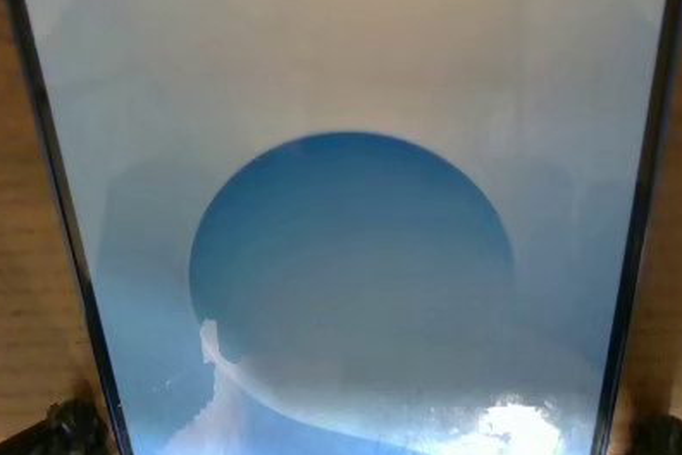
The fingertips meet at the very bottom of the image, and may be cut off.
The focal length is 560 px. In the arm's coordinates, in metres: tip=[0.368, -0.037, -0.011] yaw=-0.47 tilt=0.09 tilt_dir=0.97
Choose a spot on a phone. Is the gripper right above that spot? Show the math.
Phone: at (352, 112)
Spot straight below the gripper: (363, 446)
Error right in the image ~ -0.002 m
Error up in the image ~ 0.056 m
Image right, in the arm's axes = (cos(yaw), sin(yaw)) = (cos(-0.47), sin(-0.47)) = (0.892, -0.453)
Image up, in the arm's axes = (-sin(yaw), cos(yaw)) = (0.453, 0.892)
Move = error right * image right + error up * image up = -0.002 * (0.892, -0.453) + 0.056 * (0.453, 0.892) = (0.024, 0.051) m
New position = tip + move = (0.368, -0.037) + (0.024, 0.051) = (0.392, 0.014) m
Length of the move = sqrt(0.024**2 + 0.051**2) = 0.056 m
Lined up (within 0.02 m)? 0.056 >= 0.02, so no
